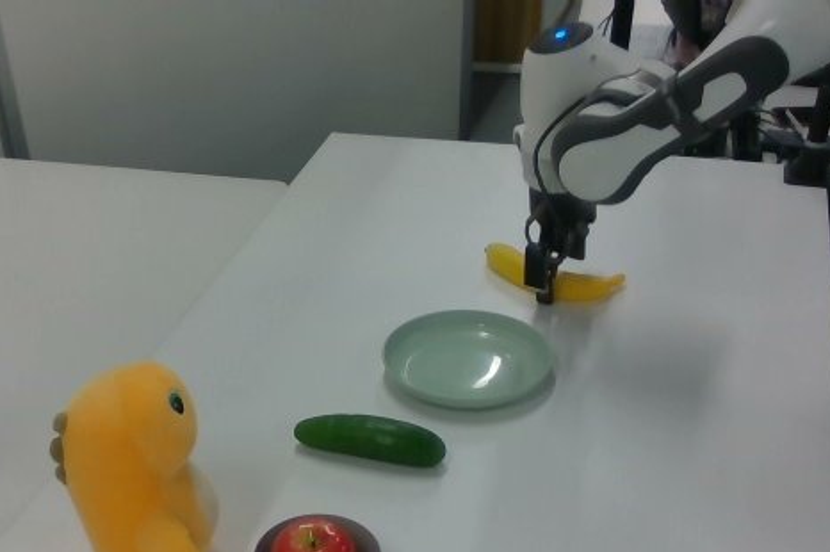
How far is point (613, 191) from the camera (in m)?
1.129
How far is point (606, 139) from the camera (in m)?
1.099
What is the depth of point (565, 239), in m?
1.352
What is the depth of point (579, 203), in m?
1.303
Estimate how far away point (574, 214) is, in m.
1.312
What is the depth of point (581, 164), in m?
1.123
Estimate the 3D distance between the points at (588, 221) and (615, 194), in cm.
29.2
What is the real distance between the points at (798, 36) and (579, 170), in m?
0.233
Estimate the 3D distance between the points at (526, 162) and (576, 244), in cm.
19.6
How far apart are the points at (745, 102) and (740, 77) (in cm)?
2.6
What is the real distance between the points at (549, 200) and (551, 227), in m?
0.035
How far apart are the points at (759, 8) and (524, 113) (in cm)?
29.6
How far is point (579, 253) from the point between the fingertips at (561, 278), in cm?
4.5
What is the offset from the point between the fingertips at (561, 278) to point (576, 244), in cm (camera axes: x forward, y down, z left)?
0.3, -4.5, -2.0
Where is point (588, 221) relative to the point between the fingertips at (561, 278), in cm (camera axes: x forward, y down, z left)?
-1.3, -7.3, -3.1
